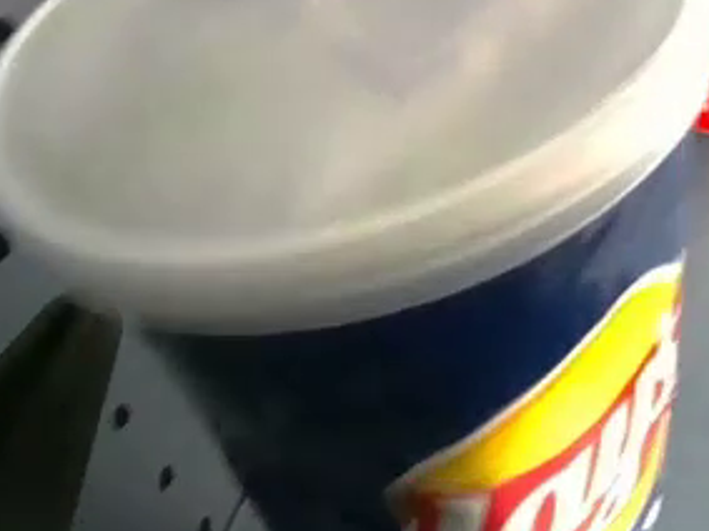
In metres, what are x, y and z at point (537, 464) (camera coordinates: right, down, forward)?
(0.020, 0.021, 0.086)

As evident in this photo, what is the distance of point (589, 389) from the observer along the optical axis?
8.2 centimetres

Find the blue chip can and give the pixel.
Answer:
(331, 81)

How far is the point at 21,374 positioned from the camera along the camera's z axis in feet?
0.34

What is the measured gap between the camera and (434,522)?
0.09m

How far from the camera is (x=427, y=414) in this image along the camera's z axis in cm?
7.9

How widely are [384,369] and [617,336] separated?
23mm

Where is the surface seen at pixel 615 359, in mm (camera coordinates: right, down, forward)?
(26, 9, 81)

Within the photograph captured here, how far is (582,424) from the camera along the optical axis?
3.33 inches

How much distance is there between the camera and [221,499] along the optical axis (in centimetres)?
22.1

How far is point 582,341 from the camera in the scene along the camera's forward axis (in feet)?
0.25

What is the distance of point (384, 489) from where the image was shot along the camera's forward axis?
0.286 ft
